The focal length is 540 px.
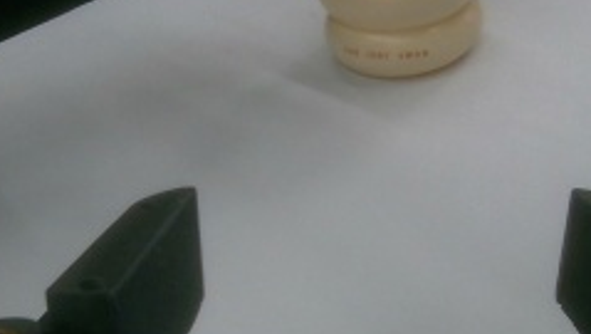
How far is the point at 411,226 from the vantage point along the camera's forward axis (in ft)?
0.797

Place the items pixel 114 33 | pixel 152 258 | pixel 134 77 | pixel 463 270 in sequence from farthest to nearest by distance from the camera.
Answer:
pixel 114 33
pixel 134 77
pixel 463 270
pixel 152 258

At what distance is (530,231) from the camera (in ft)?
0.740

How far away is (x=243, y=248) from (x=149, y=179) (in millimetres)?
87

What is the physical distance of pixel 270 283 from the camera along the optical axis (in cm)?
23.6

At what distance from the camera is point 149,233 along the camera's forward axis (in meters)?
0.082

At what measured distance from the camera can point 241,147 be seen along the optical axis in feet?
1.038

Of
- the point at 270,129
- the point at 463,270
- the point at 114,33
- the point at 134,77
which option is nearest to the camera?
the point at 463,270

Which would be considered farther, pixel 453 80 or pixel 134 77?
pixel 134 77

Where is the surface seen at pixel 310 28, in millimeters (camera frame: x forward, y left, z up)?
(411, -12, 105)

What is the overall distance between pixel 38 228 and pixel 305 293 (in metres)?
0.161

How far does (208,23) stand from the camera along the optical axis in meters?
0.452

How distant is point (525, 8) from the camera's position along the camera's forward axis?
0.370 metres

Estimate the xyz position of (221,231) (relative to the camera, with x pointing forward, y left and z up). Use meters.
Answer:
(0.268, 0.036, -0.032)

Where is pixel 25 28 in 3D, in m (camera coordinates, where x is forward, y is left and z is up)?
(0.536, 0.258, 0.133)

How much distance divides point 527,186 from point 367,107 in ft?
0.358

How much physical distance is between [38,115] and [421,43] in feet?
0.888

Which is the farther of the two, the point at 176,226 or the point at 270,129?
the point at 270,129

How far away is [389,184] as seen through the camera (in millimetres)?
268

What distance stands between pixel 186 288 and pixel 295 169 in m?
0.201

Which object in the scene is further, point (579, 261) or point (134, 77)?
point (134, 77)

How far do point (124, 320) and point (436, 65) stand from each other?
0.287m

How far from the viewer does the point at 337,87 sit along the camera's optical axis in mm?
343
